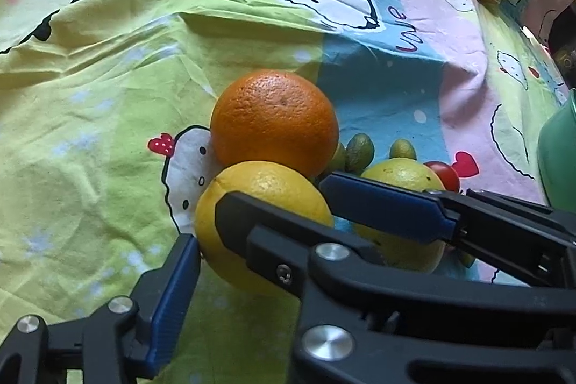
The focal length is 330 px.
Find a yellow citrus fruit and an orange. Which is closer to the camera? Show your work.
Yellow citrus fruit: at (275, 184), depth ≈ 11.6 cm
Orange: at (269, 116), depth ≈ 14.3 cm
Compare the depths: 11.6 < 14.3
Closer: yellow citrus fruit
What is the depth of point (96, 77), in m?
0.170
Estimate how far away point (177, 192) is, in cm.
13.9
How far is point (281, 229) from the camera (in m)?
0.081
